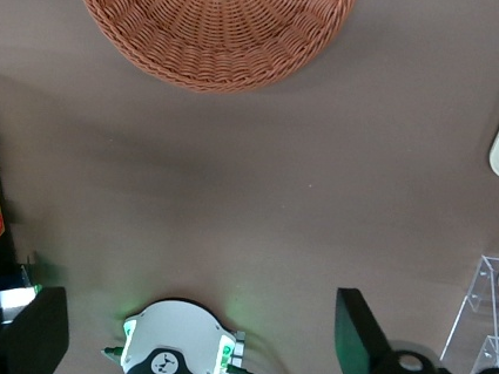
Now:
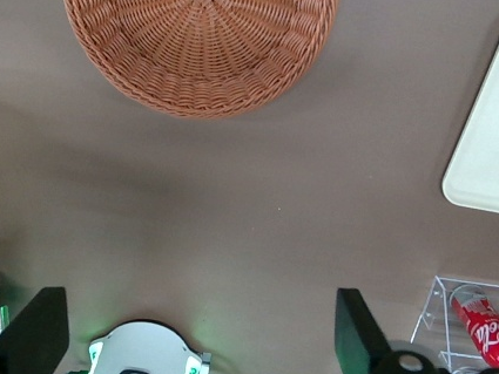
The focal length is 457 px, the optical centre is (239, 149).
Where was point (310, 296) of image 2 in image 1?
[346, 275]
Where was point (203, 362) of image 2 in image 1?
[237, 341]
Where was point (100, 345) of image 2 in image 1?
[134, 323]
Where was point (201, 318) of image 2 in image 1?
[234, 297]
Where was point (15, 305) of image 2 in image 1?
[50, 284]
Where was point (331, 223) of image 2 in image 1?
[366, 200]
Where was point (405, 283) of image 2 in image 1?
[448, 262]
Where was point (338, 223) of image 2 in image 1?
[374, 200]
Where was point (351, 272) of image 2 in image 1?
[389, 251]
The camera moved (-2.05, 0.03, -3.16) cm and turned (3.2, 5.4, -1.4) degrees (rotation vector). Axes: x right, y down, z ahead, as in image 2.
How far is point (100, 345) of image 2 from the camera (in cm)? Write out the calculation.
Match in image 1: (134, 323)
Lens distortion: small
Corrected for the turn = (134, 323) rotated by (-3.2, -5.4, 1.4) degrees = (80, 355)
Parallax in x = 80 - 100 = -20 px
Pixels from centre = 80 - 239 = -159 px
Depth = (focal length · move right - pixels from centre · move ahead) / parallax = (457 · (-2.05) - (-159) · (-3.16)) / (-20) = (-936.85 - 502.44) / (-20) = -1439.29 / (-20) = 72.0 cm
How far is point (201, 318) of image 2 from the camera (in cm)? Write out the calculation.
Match in image 1: (234, 297)
Lens distortion: small
Corrected for the turn = (234, 297) rotated by (-3.2, -5.4, 1.4) degrees = (186, 326)
Parallax in x = 186 - 201 = -15 px
Pixels from centre = 186 - 239 = -53 px
Depth = (focal length · move right - pixels from centre · move ahead) / parallax = (457 · (-2.05) - (-53) · (-3.16)) / (-15) = (-936.85 - 167.48) / (-15) = -1104.33 / (-15) = 73.6 cm
